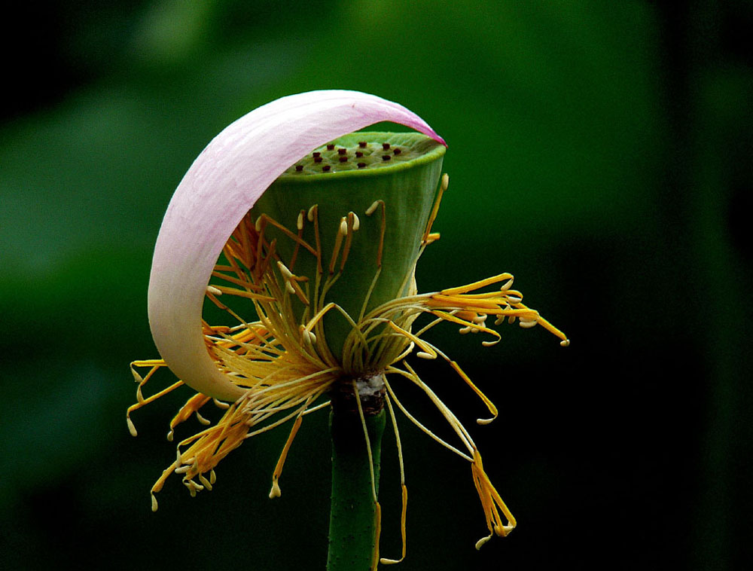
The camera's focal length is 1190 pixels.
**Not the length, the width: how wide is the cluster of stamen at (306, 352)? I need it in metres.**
I'd estimate 0.072 m.

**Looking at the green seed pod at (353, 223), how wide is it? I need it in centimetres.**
About 3.5 cm across.

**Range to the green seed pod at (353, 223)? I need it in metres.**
Roughly 0.192 m.

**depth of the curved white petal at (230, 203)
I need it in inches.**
7.0 in or so.

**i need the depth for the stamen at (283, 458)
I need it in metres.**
Roughly 0.211 m from the viewpoint.

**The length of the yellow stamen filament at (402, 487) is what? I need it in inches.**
Best guess, 1.2 in.

